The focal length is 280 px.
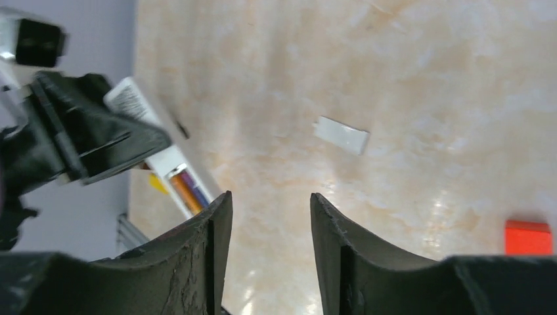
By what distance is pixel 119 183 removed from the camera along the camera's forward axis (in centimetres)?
73.3

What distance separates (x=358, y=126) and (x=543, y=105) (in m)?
0.145

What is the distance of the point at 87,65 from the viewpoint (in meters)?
0.611

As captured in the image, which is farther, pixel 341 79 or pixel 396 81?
pixel 341 79

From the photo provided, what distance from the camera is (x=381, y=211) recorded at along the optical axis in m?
0.290

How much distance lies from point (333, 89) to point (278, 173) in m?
0.130

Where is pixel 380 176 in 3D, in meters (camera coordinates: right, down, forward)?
(0.104, 0.017, 0.288)

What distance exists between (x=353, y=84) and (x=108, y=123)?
238 millimetres

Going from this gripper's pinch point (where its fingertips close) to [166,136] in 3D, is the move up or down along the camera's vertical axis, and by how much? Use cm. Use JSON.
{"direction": "up", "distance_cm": 3.9}

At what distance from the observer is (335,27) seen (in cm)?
31.0

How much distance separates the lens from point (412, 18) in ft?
0.850

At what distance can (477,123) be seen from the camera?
23.3cm

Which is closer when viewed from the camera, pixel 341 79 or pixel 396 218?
pixel 396 218

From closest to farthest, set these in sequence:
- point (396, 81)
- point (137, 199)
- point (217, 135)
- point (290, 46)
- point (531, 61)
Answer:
point (531, 61) → point (396, 81) → point (290, 46) → point (217, 135) → point (137, 199)

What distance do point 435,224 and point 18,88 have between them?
1.236 ft

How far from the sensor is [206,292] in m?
0.090

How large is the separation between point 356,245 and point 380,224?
22.9cm

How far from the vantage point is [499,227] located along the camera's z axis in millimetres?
227

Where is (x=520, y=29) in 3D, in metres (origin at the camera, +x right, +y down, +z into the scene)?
(0.182, -0.098, 0.212)

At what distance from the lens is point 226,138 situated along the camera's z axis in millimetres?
442

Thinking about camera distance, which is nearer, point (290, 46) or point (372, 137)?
point (372, 137)

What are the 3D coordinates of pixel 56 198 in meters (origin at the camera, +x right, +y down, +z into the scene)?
(-0.503, 0.089, 0.636)

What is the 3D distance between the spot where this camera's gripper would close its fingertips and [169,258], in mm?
84

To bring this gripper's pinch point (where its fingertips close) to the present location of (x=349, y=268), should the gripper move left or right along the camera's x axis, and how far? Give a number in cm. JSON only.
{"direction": "right", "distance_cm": 2.2}

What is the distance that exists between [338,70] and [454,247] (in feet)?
0.677

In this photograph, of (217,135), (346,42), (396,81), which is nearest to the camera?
(396,81)

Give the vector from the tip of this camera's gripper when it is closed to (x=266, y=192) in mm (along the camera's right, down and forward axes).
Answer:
(-13, 25, 246)
